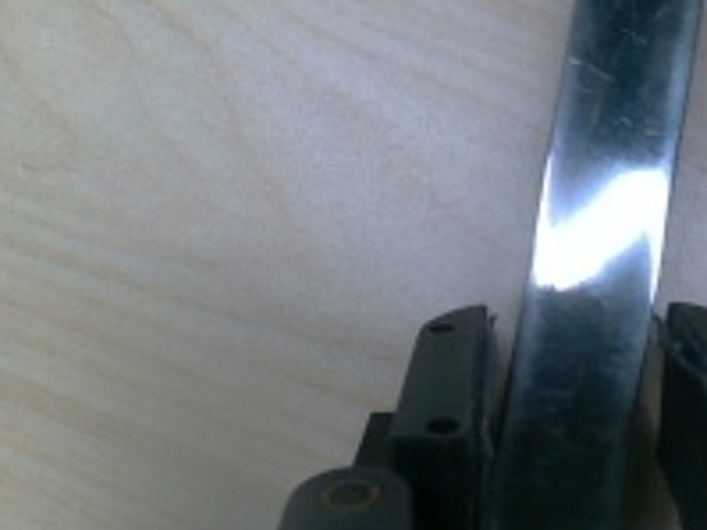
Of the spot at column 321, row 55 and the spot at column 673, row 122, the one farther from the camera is the spot at column 321, row 55.
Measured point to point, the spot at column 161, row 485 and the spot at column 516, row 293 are 59 millimeters apart.
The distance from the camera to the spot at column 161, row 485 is 119 millimeters.
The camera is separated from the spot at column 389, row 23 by 119 millimeters.
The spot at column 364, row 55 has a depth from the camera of 119 millimeters.
